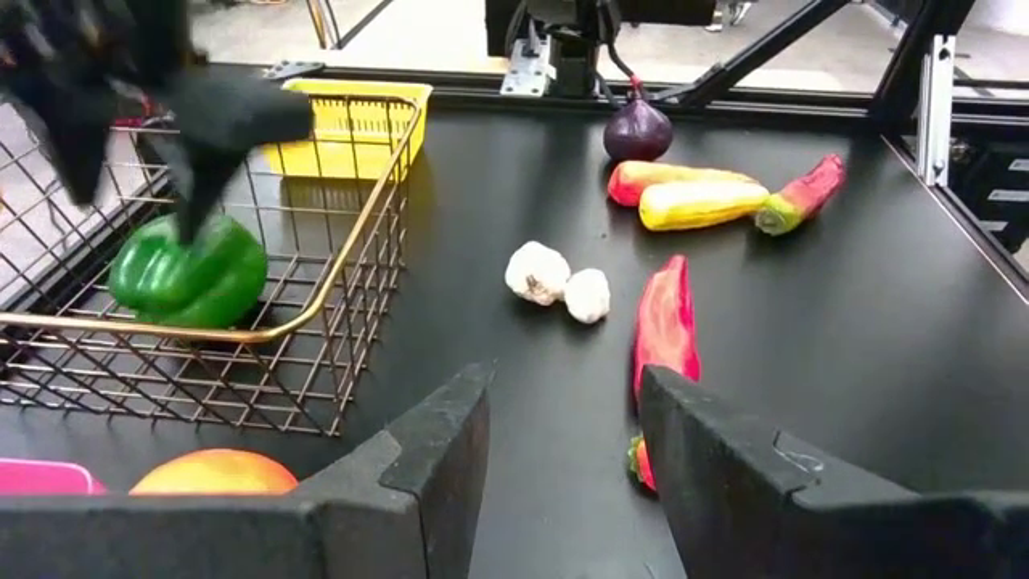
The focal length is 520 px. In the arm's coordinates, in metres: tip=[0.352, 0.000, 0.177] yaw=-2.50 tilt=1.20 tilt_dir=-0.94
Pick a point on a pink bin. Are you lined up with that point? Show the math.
Pink bin: pixel (29, 476)
Going straight down, the gripper lands: below the image
Gap right in the image ≈ -0.220 m
Gap up in the image ≈ 0.047 m
Image right, in the arm's axes = (cos(yaw), sin(yaw)) = (cos(-2.50), sin(-2.50)) = (-0.801, -0.598)
Image up, in the arm's axes = (-sin(yaw), cos(yaw)) = (0.598, -0.801)
Move = gap right × image right + gap up × image up = -0.220 × (-0.801, -0.598) + 0.047 × (0.598, -0.801) = (0.204, 0.094) m
New position = tip + move = (0.352, 0.000) + (0.204, 0.094) = (0.556, 0.094) m
Distance to move = √(0.204² + 0.094²) = 0.225 m
Lined up (within 0.02 m)? 0.225 ≥ 0.02, so no
